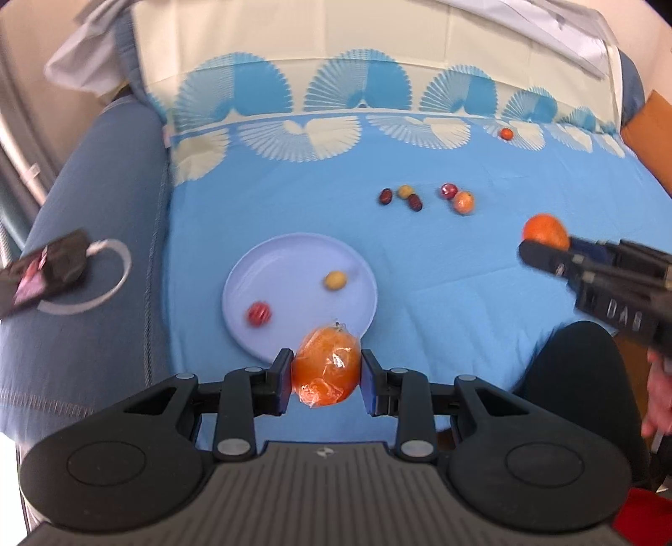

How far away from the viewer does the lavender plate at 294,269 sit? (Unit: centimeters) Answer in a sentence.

The camera is separated from the lavender plate at 294,269 by 43.8 cm.

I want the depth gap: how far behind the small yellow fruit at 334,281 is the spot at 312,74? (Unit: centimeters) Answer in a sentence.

Subtracting the depth of the small yellow fruit at 334,281 from that of the spot at 312,74 gives 17.1 cm.

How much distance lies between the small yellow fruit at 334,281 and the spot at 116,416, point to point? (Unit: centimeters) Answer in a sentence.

The distance from the small yellow fruit at 334,281 to the spot at 116,416 is 36.1 cm.

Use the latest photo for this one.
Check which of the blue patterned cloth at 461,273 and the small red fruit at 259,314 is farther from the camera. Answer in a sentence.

Measured from the camera, the farther of the blue patterned cloth at 461,273 and the small red fruit at 259,314 is the blue patterned cloth.

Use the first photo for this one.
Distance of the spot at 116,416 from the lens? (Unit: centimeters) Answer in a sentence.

The camera is separated from the spot at 116,416 by 6.1 cm.

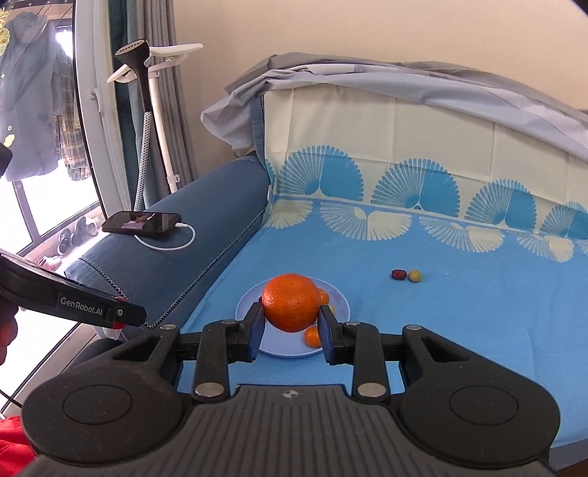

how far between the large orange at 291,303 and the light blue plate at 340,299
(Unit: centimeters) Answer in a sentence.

The distance separating the large orange at 291,303 and the light blue plate at 340,299 is roughly 38.3 cm.

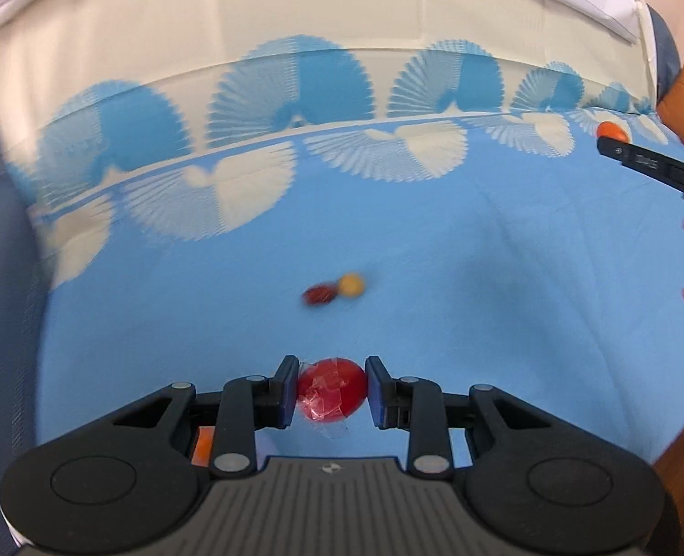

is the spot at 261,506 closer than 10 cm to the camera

Yes.

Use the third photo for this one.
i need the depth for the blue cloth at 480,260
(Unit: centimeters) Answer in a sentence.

The depth of the blue cloth at 480,260 is 38.9 cm.

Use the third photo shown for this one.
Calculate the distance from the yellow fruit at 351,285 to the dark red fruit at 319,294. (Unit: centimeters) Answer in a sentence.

Going straight from the yellow fruit at 351,285 to the dark red fruit at 319,294 covers 3.5 cm.

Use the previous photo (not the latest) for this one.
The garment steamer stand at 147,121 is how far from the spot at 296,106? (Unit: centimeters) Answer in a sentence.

Measured point to point, the spot at 296,106 and the garment steamer stand at 147,121 are 49.7 cm apart.

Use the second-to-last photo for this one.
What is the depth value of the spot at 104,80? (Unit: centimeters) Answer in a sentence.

The spot at 104,80 is at a depth of 78.6 cm.

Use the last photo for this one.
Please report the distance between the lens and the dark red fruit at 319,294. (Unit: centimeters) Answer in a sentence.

The dark red fruit at 319,294 sits 35.4 cm from the camera.

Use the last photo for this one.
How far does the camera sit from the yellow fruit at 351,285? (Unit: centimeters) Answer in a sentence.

The yellow fruit at 351,285 lies at roughly 35.6 cm from the camera.

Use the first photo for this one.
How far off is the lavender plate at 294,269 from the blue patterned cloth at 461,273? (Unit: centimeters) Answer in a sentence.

The real-world distance between the blue patterned cloth at 461,273 and the lavender plate at 294,269 is approximately 25.2 cm.

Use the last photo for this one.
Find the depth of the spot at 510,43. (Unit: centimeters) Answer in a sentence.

Relative to the camera, the spot at 510,43 sits at a depth of 49.0 cm.

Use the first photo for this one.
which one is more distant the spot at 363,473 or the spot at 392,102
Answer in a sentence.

From the camera's viewpoint, the farther of the spot at 363,473 and the spot at 392,102 is the spot at 392,102.

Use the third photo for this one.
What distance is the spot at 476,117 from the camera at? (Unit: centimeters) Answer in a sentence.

From where the picture was taken, the spot at 476,117 is about 57.6 cm away.

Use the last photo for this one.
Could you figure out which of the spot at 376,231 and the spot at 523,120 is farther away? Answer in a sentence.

From the camera's viewpoint, the farther of the spot at 376,231 and the spot at 523,120 is the spot at 523,120.

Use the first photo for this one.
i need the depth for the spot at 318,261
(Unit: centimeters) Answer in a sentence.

Relative to the camera, the spot at 318,261 sits at a depth of 44.5 cm.

